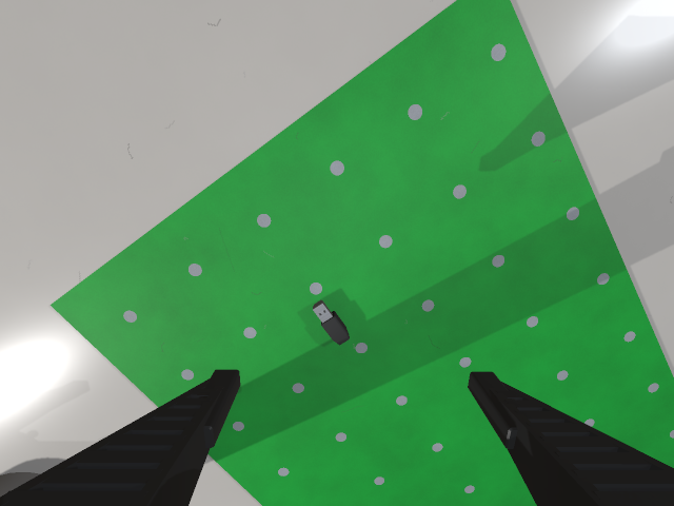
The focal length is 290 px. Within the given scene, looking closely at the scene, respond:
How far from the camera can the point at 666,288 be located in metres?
0.21

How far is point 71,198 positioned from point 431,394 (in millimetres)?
275

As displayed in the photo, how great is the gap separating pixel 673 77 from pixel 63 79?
0.35 metres

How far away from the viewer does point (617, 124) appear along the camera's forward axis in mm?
184

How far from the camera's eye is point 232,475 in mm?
234

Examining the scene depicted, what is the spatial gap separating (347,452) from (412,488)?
6.8 cm

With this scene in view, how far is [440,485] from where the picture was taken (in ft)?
0.81

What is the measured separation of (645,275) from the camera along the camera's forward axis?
0.21 metres

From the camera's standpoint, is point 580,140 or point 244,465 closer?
point 580,140

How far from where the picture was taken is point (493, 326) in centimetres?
21.2

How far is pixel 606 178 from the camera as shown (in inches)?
7.55

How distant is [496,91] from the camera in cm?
17.3

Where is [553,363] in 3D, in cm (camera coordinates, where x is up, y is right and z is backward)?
(-8.3, 16.3, -22.2)

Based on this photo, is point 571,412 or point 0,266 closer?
point 0,266

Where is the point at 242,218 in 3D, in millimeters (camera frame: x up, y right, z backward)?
(21, -59, -184)

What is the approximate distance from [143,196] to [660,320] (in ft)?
1.22

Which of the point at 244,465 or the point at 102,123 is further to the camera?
the point at 244,465
